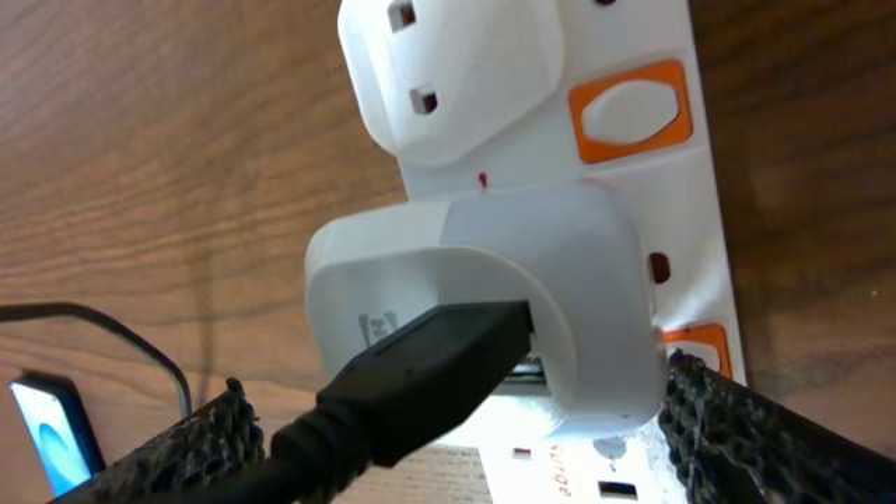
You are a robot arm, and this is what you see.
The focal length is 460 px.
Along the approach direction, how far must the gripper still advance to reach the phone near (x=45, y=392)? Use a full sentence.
Along the tool axis, the phone near (x=45, y=392) sits beyond the tool tip by 151 mm.
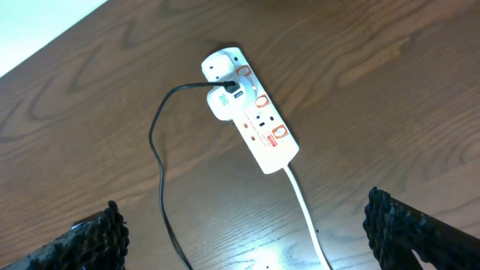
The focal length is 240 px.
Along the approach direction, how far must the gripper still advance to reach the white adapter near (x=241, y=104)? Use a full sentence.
Along the tool axis, the white adapter near (x=241, y=104) sits beyond the tool tip by 257 mm.
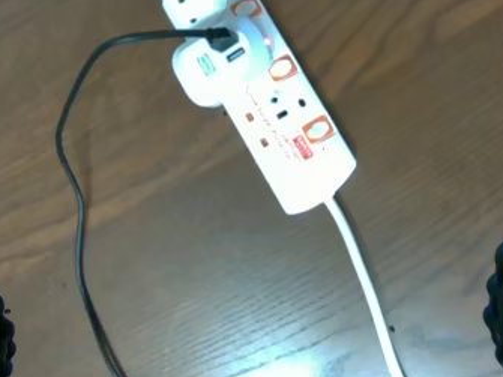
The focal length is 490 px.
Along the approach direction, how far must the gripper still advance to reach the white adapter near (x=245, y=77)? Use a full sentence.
Along the tool axis, the white adapter near (x=245, y=77) sits beyond the tool tip by 259 mm.
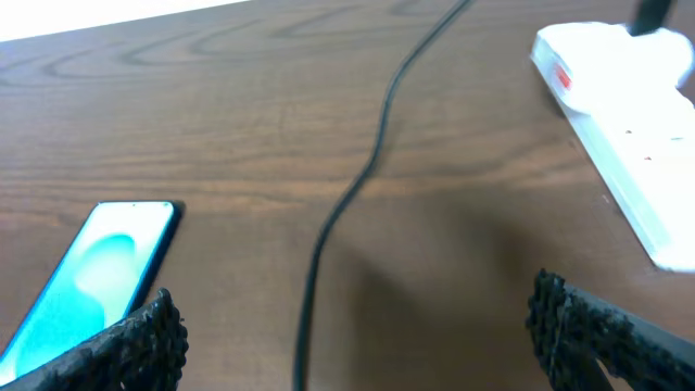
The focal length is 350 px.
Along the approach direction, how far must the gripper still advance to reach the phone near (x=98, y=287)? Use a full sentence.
Along the tool axis, the phone near (x=98, y=287) sits beyond the tool tip by 112 mm.
